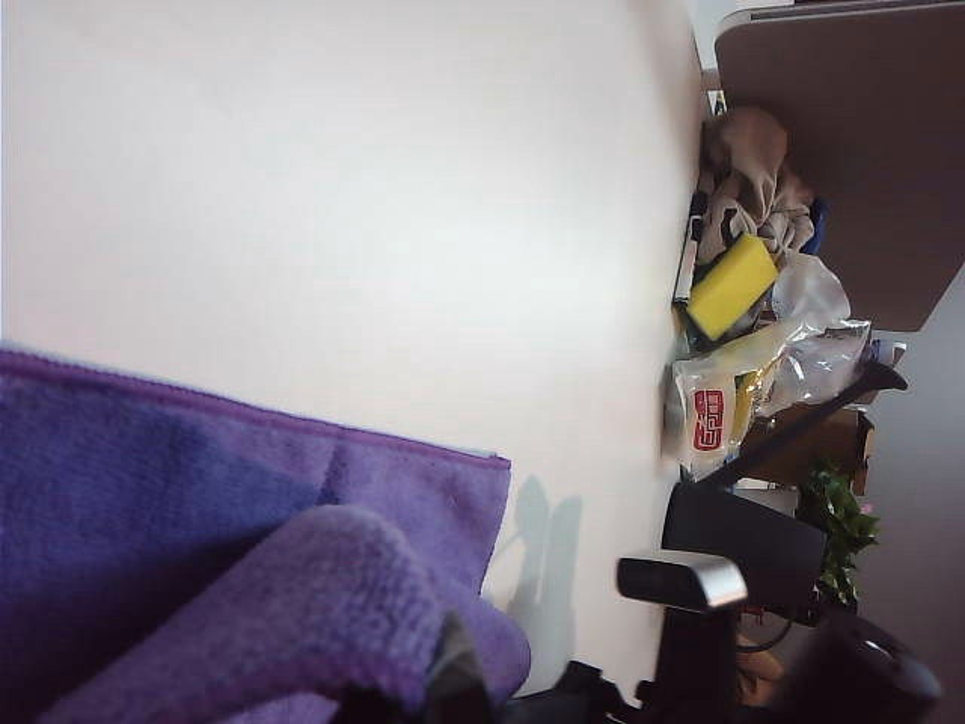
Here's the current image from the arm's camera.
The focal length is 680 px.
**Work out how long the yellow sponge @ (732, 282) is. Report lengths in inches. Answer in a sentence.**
Based on the photo, the length of the yellow sponge @ (732, 282) is estimated at 4 inches.

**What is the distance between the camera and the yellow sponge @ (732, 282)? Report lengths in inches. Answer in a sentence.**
The range from the camera to the yellow sponge @ (732, 282) is 29 inches.

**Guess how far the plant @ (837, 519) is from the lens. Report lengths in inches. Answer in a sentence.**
From the viewpoint of this photo, the plant @ (837, 519) is 56 inches away.

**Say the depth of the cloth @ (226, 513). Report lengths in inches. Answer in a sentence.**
Looking through the camera, the cloth @ (226, 513) is about 8 inches away.

